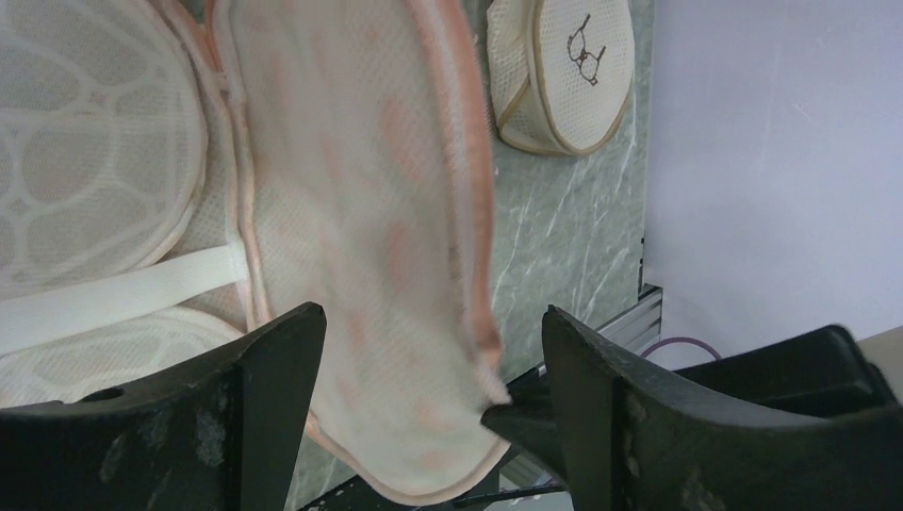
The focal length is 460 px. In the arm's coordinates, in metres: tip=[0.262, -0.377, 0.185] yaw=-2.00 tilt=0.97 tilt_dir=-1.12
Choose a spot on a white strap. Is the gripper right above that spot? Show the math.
White strap: at (61, 313)
Going straight down, the gripper lands at: (270, 253)
Offset right in the picture ≈ -0.089 m
Offset up in the picture ≈ -0.020 m
Picture right, in the arm's axes = (cos(yaw), sin(yaw)) = (cos(-2.00), sin(-2.00)) = (-0.416, -0.909)
Picture up, in the arm's axes = (-sin(yaw), cos(yaw)) = (0.909, -0.416)
Move = offset right × picture right + offset up × picture up = -0.089 × (-0.416, -0.909) + (-0.020) × (0.909, -0.416) = (0.019, 0.089) m
Target = tip + move = (0.262, -0.377) + (0.019, 0.089) = (0.281, -0.288) m
Distance to move = √(0.019² + 0.089²) = 0.091 m
Lined up (within 0.02 m)? 0.091 ≥ 0.02, so no
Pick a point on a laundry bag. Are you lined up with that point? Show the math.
Laundry bag: at (246, 159)
Going straight down, the gripper lands at: (270, 253)
Offset right in the picture ≈ -0.009 m
Offset up in the picture ≈ 0.049 m
Picture right, in the arm's axes = (cos(yaw), sin(yaw)) = (cos(-2.00), sin(-2.00)) = (-0.416, -0.909)
Picture up, in the arm's axes = (-sin(yaw), cos(yaw)) = (0.909, -0.416)
Move = offset right × picture right + offset up × picture up = -0.009 × (-0.416, -0.909) + 0.049 × (0.909, -0.416) = (0.048, -0.012) m
Target = tip + move = (0.262, -0.377) + (0.048, -0.012) = (0.310, -0.389) m
Distance to move = √(0.048² + (-0.012)²) = 0.049 m
Lined up (within 0.02 m)? 0.049 ≥ 0.02, so no
